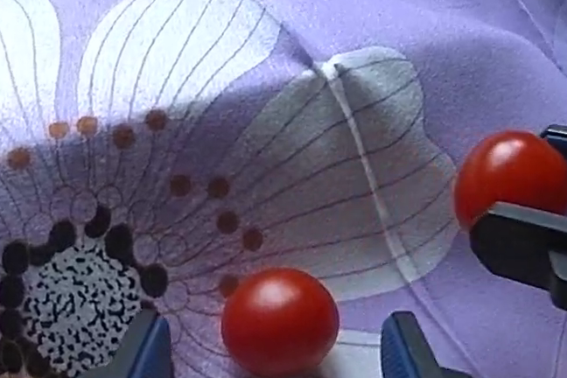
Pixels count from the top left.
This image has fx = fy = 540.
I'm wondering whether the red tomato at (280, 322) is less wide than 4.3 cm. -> Yes
